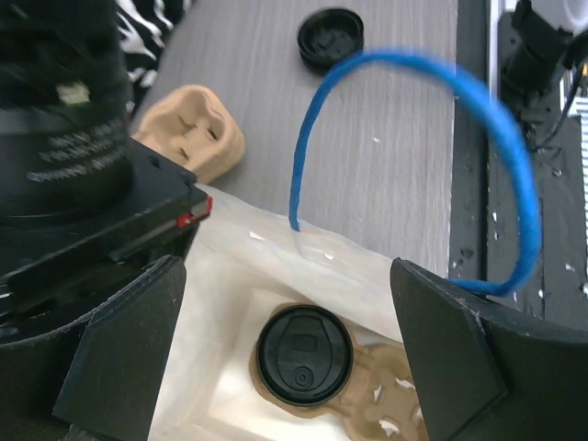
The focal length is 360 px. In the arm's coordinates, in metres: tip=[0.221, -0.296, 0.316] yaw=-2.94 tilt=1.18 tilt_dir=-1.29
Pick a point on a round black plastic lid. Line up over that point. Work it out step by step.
Round black plastic lid: pixel (305, 348)
Going straight down, the gripper lands at: (334, 308)
Error right in the image ≈ -0.021 m
Error up in the image ≈ -0.041 m
Image right, in the arm's axes = (cos(yaw), sin(yaw)) = (cos(-2.94), sin(-2.94)) = (-0.980, -0.200)
Image up, in the arm's axes = (-sin(yaw), cos(yaw)) = (0.200, -0.980)
Move = error right * image right + error up * image up = -0.021 * (-0.980, -0.200) + (-0.041) * (0.200, -0.980) = (0.012, 0.044) m
Goal = tip + move = (0.221, -0.296) + (0.012, 0.044) = (0.233, -0.252) m
Length of the move = sqrt(0.012^2 + 0.044^2) = 0.046 m
Lined up to begin with (within 0.02 m)? 0.046 >= 0.02, so no
